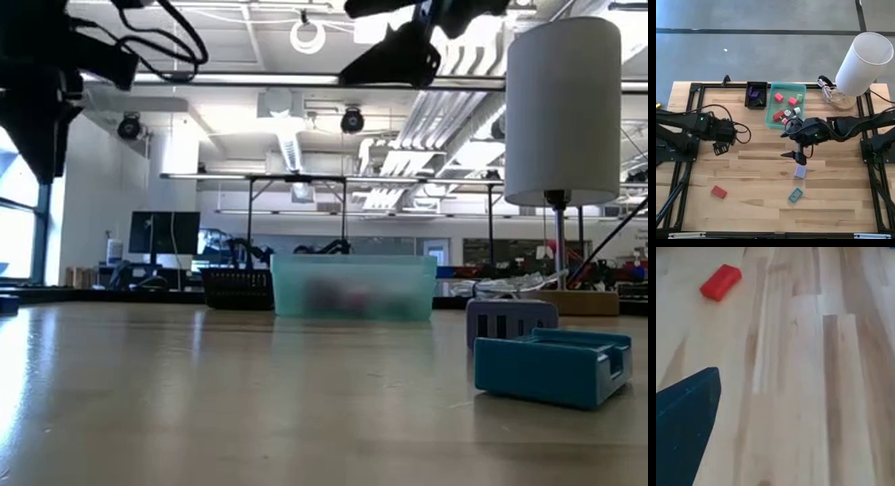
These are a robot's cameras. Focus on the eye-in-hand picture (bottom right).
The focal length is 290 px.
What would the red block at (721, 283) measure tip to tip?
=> 6.7 centimetres
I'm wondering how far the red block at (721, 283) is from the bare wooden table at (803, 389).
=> 21.2 centimetres
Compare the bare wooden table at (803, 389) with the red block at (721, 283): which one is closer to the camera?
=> the bare wooden table
